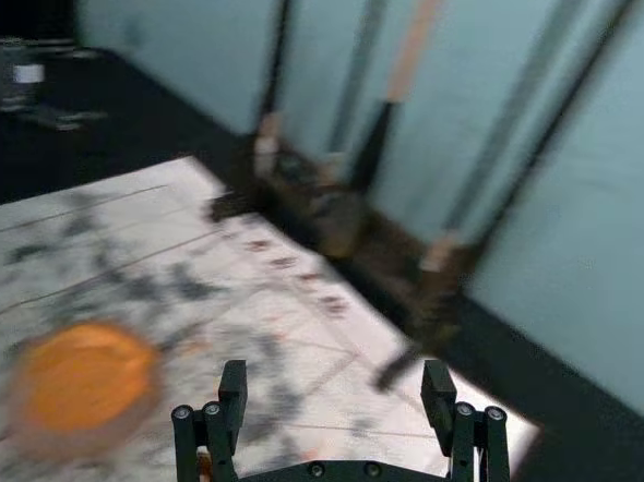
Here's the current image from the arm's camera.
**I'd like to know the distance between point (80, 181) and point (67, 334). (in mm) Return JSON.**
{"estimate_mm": 226}

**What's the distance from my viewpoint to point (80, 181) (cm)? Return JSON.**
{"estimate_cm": 46.9}

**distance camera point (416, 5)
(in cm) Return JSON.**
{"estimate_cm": 40.9}

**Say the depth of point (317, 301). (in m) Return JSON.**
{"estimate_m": 0.398}

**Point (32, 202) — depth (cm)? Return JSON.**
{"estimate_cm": 42.7}

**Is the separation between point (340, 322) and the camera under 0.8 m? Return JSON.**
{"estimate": true}

